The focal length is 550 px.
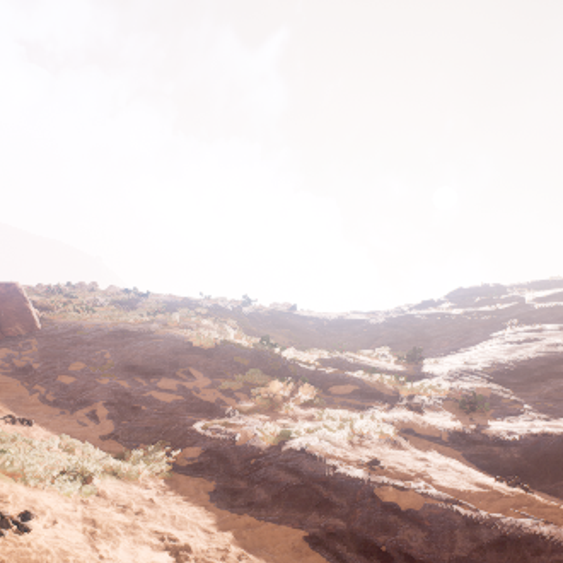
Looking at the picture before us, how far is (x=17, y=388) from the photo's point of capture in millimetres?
12465

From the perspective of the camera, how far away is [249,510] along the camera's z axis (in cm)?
700

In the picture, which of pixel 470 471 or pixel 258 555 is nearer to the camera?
pixel 258 555

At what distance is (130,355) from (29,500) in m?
9.91

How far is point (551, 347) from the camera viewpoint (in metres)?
16.6

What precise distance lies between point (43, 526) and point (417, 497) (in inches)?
179

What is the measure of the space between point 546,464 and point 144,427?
7.06 m

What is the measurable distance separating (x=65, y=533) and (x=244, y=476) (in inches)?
138

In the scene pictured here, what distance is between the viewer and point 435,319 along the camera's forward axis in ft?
90.1

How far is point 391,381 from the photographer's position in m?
14.4

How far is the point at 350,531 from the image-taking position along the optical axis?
6428mm

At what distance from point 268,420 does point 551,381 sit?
25.3 ft

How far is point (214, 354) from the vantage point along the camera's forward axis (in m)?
15.4

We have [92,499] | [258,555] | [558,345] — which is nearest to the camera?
[258,555]

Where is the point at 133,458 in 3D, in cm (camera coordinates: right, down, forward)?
(-237, 285, 833)

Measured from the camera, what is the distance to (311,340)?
2629 centimetres

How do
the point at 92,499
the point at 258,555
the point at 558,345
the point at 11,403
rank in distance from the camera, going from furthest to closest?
the point at 558,345, the point at 11,403, the point at 92,499, the point at 258,555

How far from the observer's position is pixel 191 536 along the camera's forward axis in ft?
19.0

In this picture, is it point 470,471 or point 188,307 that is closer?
point 470,471

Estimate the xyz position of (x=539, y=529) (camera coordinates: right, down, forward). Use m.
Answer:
(2.88, 2.84, 6.20)

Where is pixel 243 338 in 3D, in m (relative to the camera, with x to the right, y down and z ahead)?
(-1.45, 2.17, 19.32)

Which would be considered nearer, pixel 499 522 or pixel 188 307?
pixel 499 522

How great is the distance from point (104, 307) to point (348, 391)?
14692 millimetres
